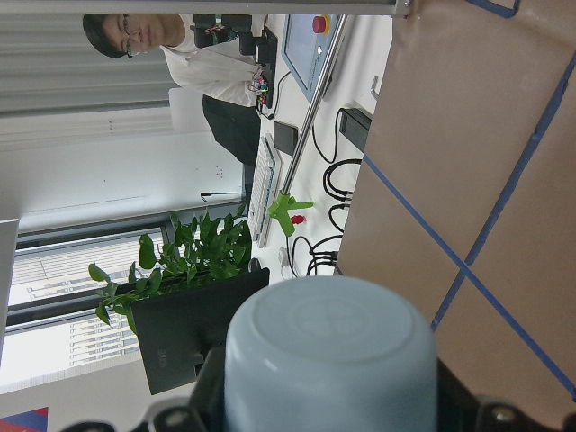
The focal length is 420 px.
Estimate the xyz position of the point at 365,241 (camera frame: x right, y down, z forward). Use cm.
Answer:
(12.1, 4.1, 66.9)

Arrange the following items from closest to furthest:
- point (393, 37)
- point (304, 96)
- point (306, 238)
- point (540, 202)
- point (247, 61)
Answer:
point (540, 202)
point (393, 37)
point (304, 96)
point (306, 238)
point (247, 61)

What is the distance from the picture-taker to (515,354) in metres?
0.424

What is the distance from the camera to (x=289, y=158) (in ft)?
3.684

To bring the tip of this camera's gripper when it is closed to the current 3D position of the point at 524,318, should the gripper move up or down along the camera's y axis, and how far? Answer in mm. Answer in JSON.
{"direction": "down", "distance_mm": 42}

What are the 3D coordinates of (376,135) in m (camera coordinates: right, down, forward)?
(0.122, -0.114, 0.591)

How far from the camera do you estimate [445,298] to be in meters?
0.512

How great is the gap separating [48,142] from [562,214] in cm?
366.0

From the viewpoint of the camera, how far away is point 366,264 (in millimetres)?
681

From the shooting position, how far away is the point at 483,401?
0.113 m

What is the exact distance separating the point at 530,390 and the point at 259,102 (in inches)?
41.21

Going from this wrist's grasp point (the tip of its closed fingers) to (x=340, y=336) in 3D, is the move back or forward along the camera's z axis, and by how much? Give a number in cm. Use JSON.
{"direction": "back", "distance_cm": 4.8}

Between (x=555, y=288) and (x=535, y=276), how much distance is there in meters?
0.020

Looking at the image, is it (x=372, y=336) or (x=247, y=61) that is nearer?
(x=372, y=336)

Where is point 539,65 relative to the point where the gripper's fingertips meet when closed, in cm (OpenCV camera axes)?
(19.8, -18.4, 19.0)

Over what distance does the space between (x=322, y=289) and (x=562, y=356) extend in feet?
1.150

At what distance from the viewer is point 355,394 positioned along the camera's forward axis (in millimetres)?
99

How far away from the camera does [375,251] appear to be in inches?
25.49

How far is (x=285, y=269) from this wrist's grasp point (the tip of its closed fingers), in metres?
1.150

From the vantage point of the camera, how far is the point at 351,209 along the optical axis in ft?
2.280

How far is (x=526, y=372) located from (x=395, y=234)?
0.770 feet

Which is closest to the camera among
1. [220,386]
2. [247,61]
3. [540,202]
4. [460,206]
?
[220,386]

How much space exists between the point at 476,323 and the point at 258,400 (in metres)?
0.430

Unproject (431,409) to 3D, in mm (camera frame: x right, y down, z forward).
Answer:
(38, 52, 114)

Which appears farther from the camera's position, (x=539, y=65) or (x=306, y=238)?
(x=306, y=238)

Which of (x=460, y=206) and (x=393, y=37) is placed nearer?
(x=460, y=206)

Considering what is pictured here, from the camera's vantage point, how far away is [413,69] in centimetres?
49.5
